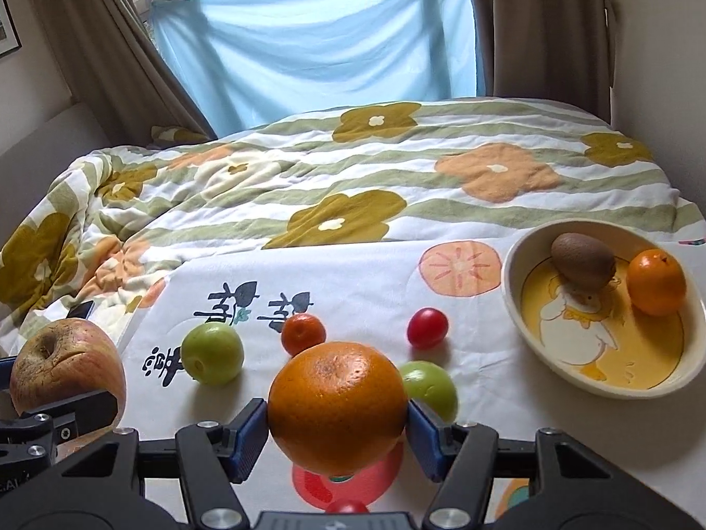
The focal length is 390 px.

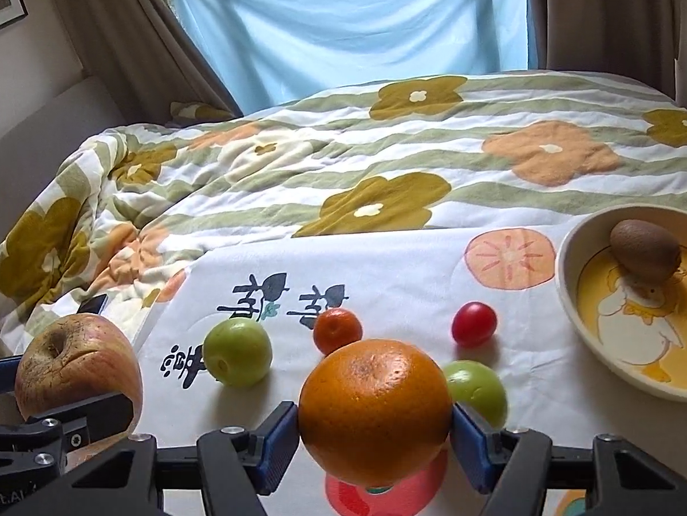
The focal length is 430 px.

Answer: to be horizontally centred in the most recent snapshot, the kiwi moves left.
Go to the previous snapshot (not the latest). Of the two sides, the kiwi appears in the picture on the right.
